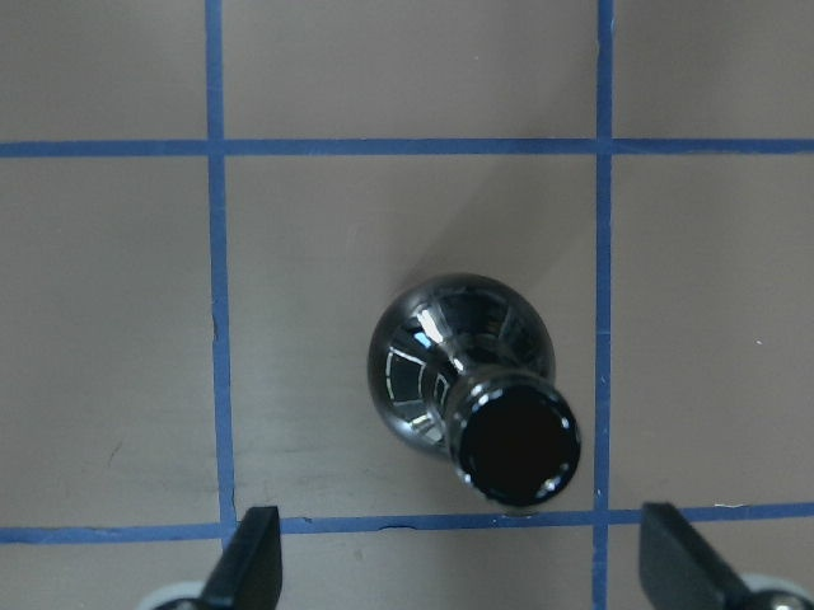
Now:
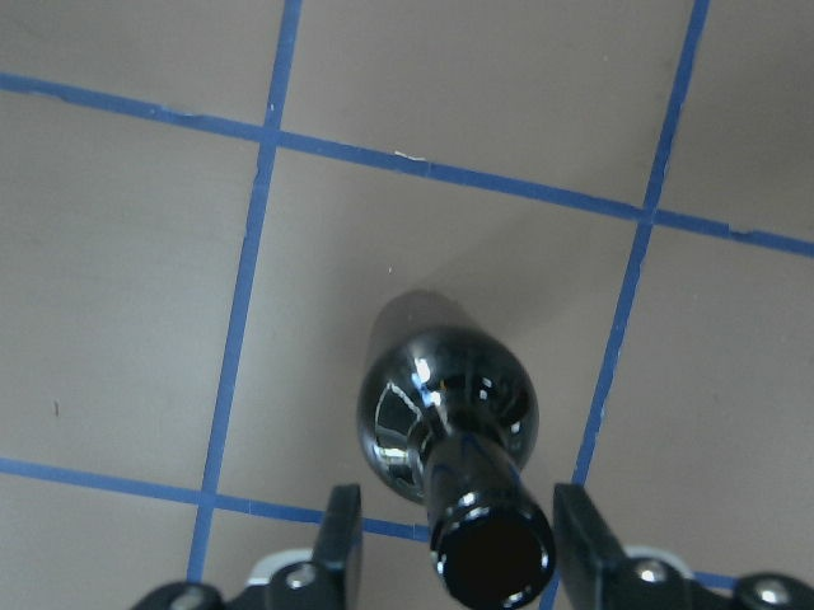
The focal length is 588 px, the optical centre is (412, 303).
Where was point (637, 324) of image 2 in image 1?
out of view
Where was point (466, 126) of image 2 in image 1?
[772, 466]
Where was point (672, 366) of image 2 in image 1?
out of view
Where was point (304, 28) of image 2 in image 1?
[615, 417]
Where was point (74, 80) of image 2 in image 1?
[420, 508]
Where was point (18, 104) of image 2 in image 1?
[373, 539]
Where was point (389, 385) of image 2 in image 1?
moved
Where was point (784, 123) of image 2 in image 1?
out of view
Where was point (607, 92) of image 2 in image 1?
out of view
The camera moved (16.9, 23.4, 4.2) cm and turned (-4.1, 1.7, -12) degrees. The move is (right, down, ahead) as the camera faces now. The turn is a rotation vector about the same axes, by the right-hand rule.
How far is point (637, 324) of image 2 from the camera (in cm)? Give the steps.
In image 1: out of view, so can't triangulate
Depth ≈ 38.4 cm
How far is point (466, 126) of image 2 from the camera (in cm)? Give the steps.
In image 1: (772, 466)
Lens distortion: small
With the camera's turn undone = (772, 466) rotated by (4.1, -1.7, 12) degrees = (706, 486)
Parallax in y = 486 - 126 = 360 px
Pixels from centre = 486 - 303 = 183 px
Depth = (focal length * move down - pixels from centre * move ahead) / parallax = (588 * 23.4 - 183 * 4.2) / 360 = (13759.2 - 768.6) / 360 = 12990.6 / 360 = 36.1 cm
